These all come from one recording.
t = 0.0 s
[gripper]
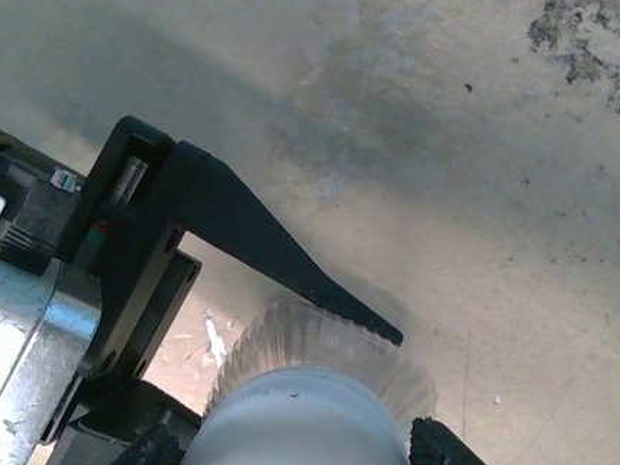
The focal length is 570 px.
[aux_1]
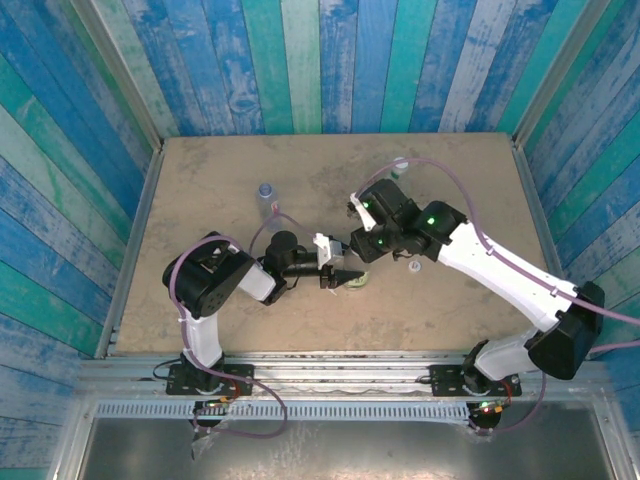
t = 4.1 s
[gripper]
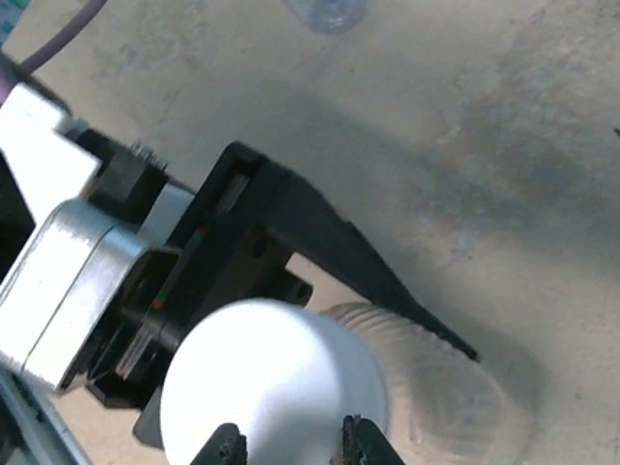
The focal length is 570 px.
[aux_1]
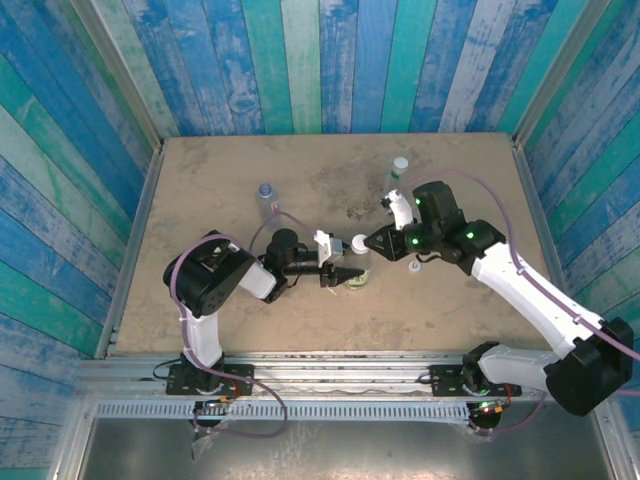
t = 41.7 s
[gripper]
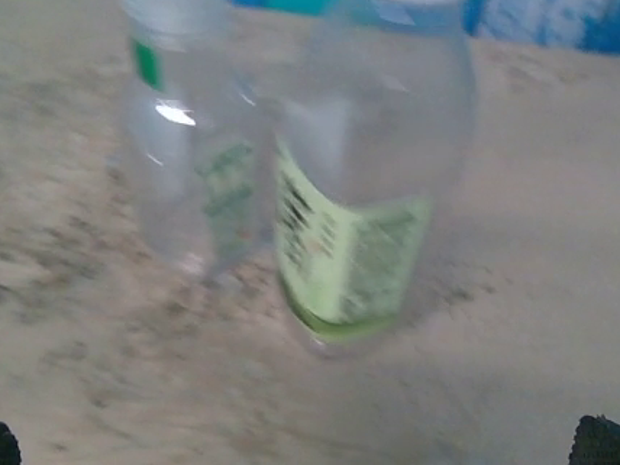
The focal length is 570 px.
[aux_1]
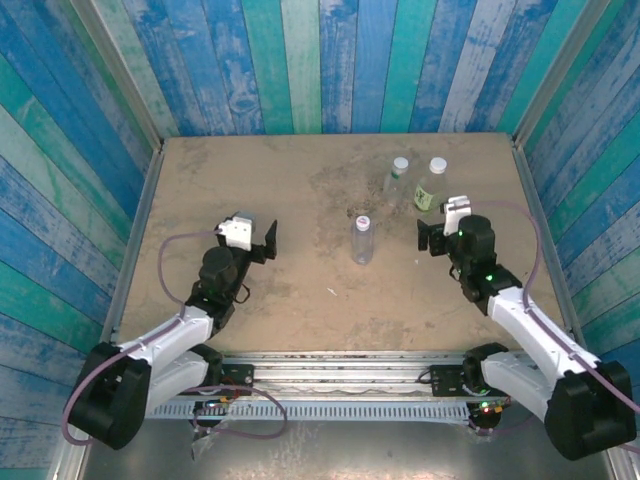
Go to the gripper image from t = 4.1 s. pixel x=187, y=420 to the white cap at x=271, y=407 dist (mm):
18
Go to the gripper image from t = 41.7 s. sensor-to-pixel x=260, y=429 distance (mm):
259
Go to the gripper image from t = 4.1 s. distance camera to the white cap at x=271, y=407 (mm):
98
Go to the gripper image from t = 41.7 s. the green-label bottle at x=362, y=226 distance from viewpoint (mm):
199
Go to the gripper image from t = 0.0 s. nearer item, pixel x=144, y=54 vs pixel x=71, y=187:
pixel x=71, y=187
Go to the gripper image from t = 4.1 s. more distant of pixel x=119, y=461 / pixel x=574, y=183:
pixel x=119, y=461
